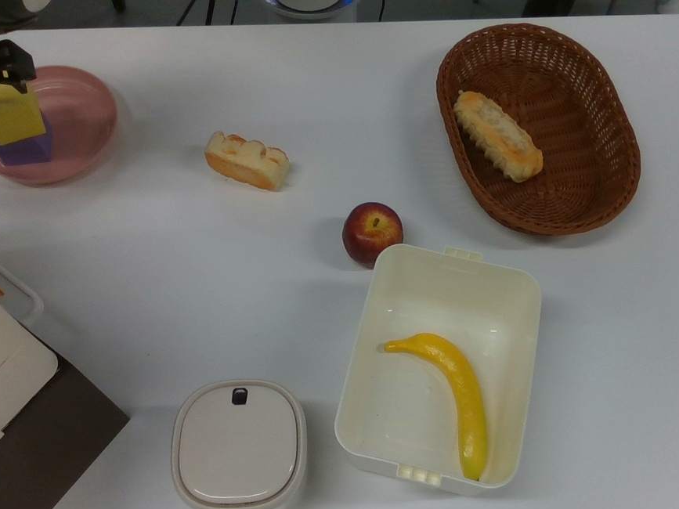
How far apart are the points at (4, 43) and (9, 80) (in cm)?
5.6
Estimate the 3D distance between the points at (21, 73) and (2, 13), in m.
0.210
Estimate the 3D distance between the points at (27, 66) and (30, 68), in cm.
0.4
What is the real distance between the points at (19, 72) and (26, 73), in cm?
0.8
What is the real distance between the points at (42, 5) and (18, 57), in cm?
19.4
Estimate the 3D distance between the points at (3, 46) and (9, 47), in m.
0.005
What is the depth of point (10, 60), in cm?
75.1
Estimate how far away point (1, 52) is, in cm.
74.8
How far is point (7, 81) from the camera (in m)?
0.795
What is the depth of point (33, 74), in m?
0.795
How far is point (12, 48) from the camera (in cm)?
75.6
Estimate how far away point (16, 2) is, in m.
0.580
